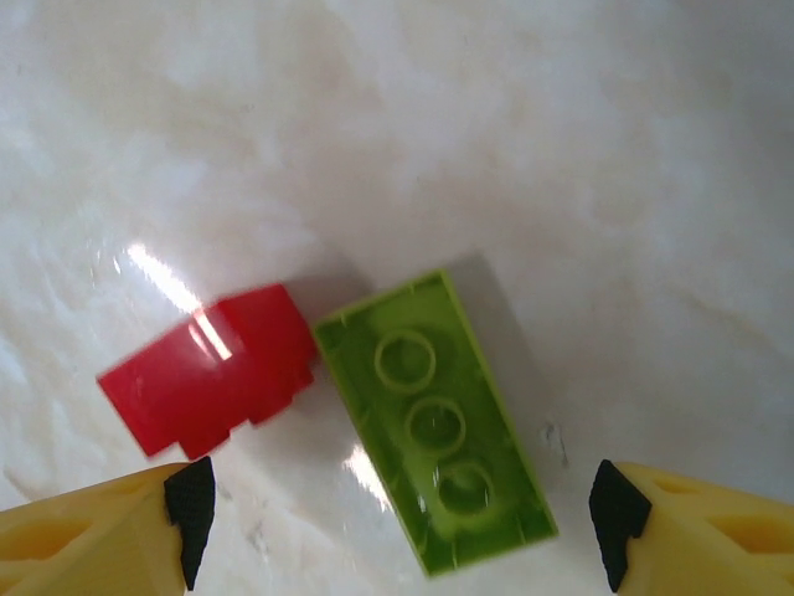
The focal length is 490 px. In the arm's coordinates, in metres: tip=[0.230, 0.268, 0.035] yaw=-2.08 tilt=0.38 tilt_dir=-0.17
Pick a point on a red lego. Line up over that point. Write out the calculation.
Red lego: pixel (230, 366)
Going straight down, the gripper lands at: (410, 451)
Offset right in the image ≈ -0.032 m
Offset up in the image ≈ 0.024 m
Image right, in the arm's axes = (cos(yaw), sin(yaw)) = (cos(-2.08), sin(-2.08)) = (-0.487, -0.873)
Image up, in the arm's axes = (-sin(yaw), cos(yaw)) = (0.873, -0.487)
Move = offset right · image right + offset up · image up = -0.032 · (-0.487, -0.873) + 0.024 · (0.873, -0.487) = (0.037, 0.016) m
Target = tip + move = (0.230, 0.268) + (0.037, 0.016) = (0.267, 0.284) m
Length of the move = √(0.037² + 0.016²) = 0.040 m
Lined up before the move (within 0.02 m)? 0.040 ≥ 0.02, so no
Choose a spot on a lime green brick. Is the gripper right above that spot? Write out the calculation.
Lime green brick: pixel (401, 353)
Going straight down, the gripper lands at: (410, 451)
Offset right in the image ≈ -0.002 m
Offset up in the image ≈ 0.022 m
Image right, in the arm's axes = (cos(yaw), sin(yaw)) = (cos(-2.08), sin(-2.08)) = (-0.487, -0.873)
Image up, in the arm's axes = (-sin(yaw), cos(yaw)) = (0.873, -0.487)
Move = offset right · image right + offset up · image up = -0.002 · (-0.487, -0.873) + 0.022 · (0.873, -0.487) = (0.020, -0.009) m
Target = tip + move = (0.230, 0.268) + (0.020, -0.009) = (0.250, 0.259) m
Length of the move = √(0.020² + (-0.009)²) = 0.022 m
Lined up (within 0.02 m)? 0.022 ≥ 0.02, so no
